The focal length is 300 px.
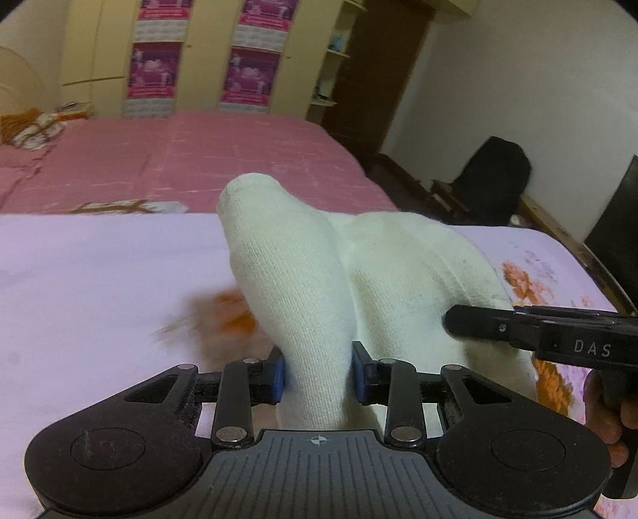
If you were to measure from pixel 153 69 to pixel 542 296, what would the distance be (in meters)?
2.341

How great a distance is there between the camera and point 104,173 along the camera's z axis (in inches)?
32.96

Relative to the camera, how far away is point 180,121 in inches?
50.38

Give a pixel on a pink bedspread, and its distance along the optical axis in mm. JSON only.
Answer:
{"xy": [180, 159], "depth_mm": 967}

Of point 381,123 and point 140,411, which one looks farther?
point 381,123

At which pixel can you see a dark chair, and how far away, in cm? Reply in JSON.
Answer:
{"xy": [495, 179], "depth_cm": 184.4}

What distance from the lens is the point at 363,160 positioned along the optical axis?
3023 mm

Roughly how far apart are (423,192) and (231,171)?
7.478ft

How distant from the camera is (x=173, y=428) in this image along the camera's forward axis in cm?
6.1

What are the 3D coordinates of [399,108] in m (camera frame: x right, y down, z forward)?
(0.879, -1.835, 2.800)

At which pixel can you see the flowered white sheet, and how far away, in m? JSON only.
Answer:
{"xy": [100, 279], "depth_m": 0.241}

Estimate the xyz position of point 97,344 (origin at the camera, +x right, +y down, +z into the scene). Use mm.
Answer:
(-189, 56, 201)

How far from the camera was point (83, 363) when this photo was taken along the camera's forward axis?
0.605 feet

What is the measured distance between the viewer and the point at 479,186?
194.6cm

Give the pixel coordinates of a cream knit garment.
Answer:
(319,279)

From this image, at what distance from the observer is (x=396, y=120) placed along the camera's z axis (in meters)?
2.895

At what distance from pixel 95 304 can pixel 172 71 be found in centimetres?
207.9

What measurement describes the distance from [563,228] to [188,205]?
88.64 inches

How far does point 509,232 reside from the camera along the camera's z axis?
662 millimetres

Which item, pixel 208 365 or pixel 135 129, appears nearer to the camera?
pixel 208 365

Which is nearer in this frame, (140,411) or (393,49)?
(140,411)
